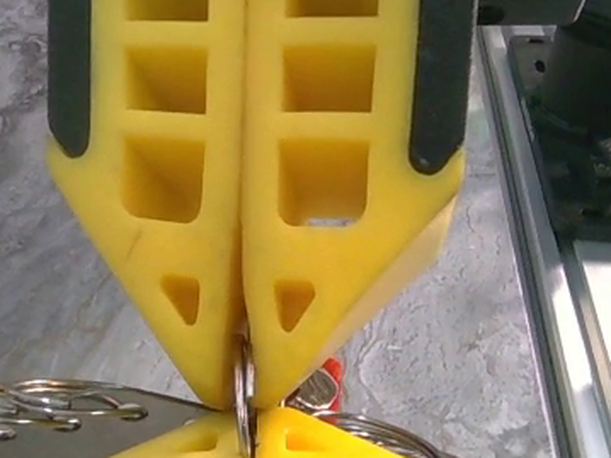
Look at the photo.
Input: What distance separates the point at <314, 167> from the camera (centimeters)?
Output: Approx. 8.3 cm
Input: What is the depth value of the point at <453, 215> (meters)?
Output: Approx. 0.361 m
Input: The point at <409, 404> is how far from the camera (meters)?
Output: Approx. 0.278 m
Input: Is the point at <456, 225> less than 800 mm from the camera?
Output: Yes
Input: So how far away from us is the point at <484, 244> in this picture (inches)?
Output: Approx. 13.6 in
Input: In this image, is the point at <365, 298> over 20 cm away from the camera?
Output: No
